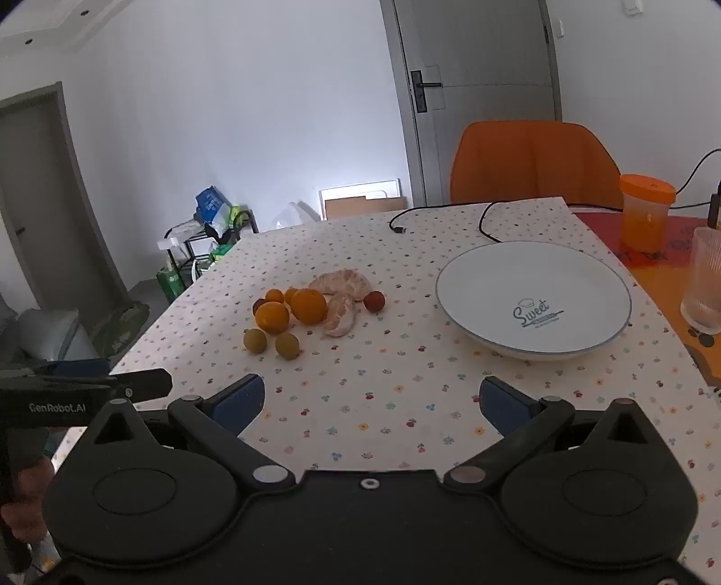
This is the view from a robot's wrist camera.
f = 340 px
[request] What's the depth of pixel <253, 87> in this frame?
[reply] 159.2 cm.
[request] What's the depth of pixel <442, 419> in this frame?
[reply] 24.9 cm.
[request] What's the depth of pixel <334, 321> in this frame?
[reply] 36.4 cm.
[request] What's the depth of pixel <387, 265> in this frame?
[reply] 48.1 cm.
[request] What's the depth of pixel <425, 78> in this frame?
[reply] 147.2 cm.
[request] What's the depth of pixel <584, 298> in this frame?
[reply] 31.8 cm.
